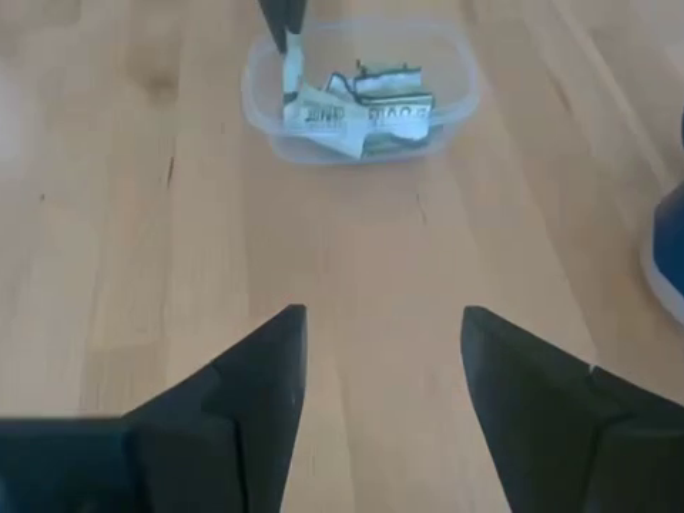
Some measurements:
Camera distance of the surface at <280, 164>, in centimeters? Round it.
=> 31 cm.
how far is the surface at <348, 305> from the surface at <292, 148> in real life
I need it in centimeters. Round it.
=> It's about 12 cm.
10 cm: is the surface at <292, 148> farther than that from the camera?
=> Yes
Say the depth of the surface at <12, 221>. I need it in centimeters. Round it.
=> Roughly 30 cm from the viewpoint.
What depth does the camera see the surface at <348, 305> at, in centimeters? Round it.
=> About 26 cm.
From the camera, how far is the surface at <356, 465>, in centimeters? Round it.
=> Roughly 22 cm.
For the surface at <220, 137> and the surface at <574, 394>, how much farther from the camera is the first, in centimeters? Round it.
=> 26 cm more distance.
